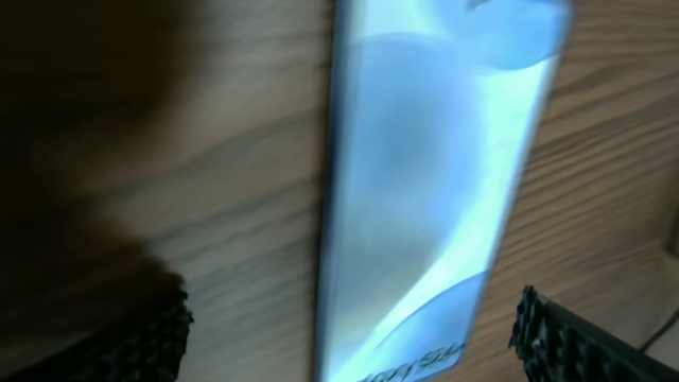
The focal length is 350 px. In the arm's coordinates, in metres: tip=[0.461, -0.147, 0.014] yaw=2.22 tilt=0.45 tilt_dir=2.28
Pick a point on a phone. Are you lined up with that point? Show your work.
Phone: at (447, 62)
Going straight down, the gripper lands at: (312, 275)
Error right in the image ≈ 0.037 m
Error up in the image ≈ 0.064 m
Image right, in the arm's axes = (cos(yaw), sin(yaw)) = (cos(2.22), sin(2.22)) = (-0.605, 0.797)
Image up, in the arm's axes = (-sin(yaw), cos(yaw)) = (-0.797, -0.605)
Move = error right · image right + error up · image up = 0.037 · (-0.605, 0.797) + 0.064 · (-0.797, -0.605) = (-0.073, -0.009) m
Target = tip + move = (0.461, -0.147) + (-0.073, -0.009) = (0.388, -0.156) m
Length of the move = √((-0.073)² + (-0.009)²) = 0.074 m
Lined up (within 0.02 m)? 0.074 ≥ 0.02, so no
